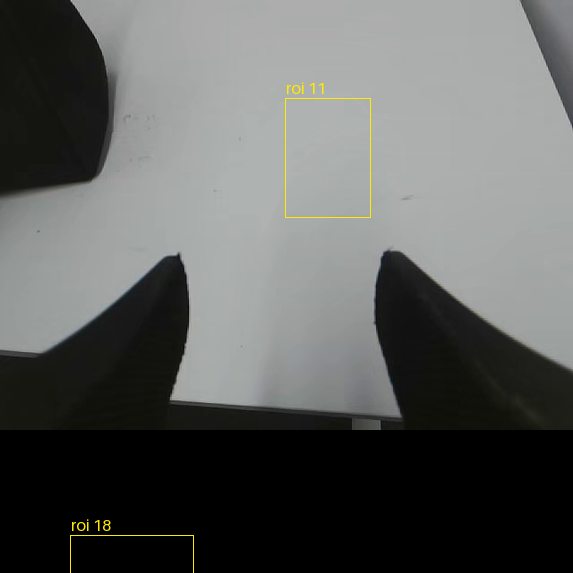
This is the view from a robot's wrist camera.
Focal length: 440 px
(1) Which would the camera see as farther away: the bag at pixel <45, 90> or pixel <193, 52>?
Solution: Probably pixel <193, 52>.
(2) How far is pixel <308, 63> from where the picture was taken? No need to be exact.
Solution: Roughly 48 cm.
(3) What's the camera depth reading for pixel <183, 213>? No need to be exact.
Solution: 37 cm.
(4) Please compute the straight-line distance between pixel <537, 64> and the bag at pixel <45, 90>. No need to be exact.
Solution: Somewhere around 47 cm.
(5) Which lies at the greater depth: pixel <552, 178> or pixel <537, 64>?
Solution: I think pixel <537, 64>.
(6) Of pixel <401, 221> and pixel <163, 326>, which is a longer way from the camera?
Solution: Pixel <401, 221> is farther.
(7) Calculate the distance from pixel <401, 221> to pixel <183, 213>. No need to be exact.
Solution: Approximately 18 cm.
